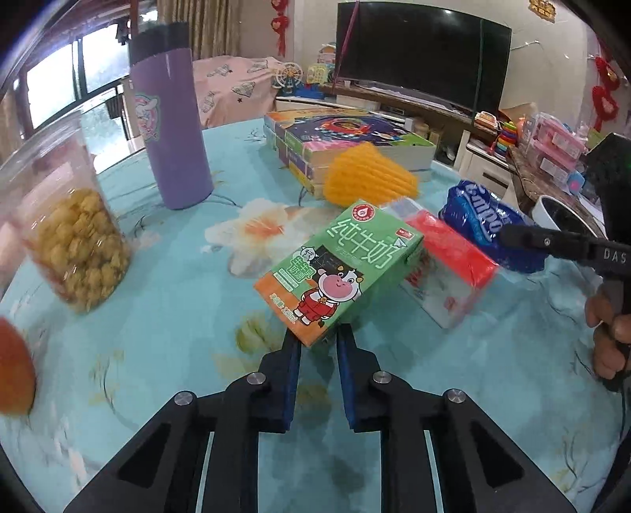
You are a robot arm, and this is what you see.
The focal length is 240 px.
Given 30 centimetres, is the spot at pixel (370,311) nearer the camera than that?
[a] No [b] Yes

b

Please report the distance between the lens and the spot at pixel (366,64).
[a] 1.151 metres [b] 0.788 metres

a

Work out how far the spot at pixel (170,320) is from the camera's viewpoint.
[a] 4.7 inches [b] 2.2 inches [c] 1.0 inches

a

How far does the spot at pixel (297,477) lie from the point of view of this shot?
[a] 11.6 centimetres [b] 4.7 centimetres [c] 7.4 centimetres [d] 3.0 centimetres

c

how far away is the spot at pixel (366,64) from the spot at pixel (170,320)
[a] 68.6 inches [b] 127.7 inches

a

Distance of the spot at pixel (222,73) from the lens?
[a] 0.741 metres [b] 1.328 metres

b

